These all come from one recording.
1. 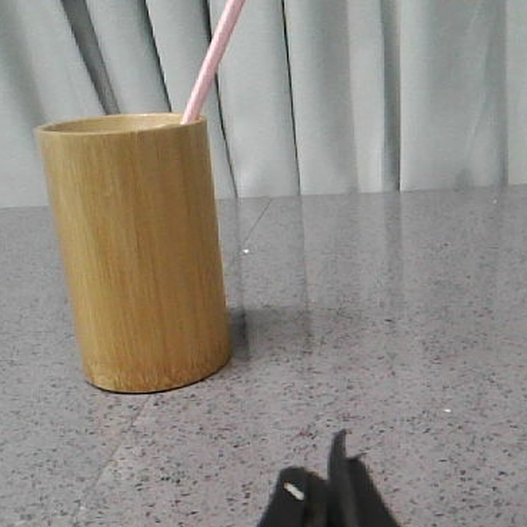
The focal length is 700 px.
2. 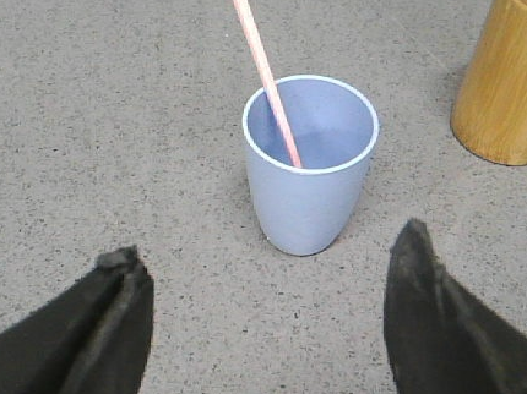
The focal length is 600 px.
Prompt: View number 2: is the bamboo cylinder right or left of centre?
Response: right

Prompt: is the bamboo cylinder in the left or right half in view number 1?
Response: left

